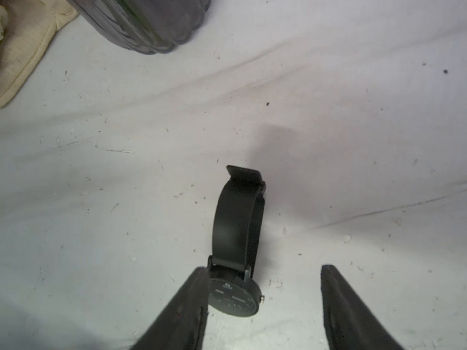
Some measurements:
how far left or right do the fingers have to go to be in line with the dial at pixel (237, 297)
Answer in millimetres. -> left by 15
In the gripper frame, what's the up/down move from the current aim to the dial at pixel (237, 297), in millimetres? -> down by 40
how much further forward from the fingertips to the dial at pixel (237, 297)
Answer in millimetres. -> 17
